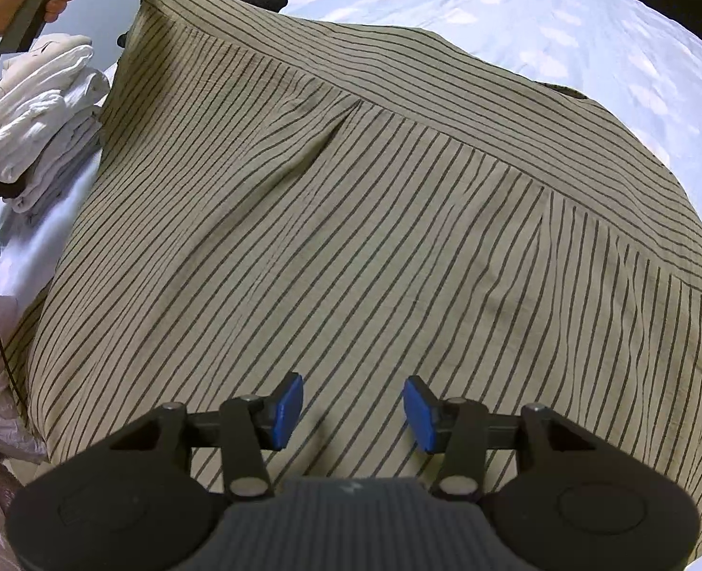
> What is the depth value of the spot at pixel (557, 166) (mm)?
251
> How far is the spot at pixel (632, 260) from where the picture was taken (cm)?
21
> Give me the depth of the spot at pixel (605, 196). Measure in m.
0.23
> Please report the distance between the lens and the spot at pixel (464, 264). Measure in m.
0.24
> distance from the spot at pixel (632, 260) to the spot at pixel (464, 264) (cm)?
14
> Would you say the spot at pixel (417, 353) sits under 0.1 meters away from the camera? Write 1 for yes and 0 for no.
0
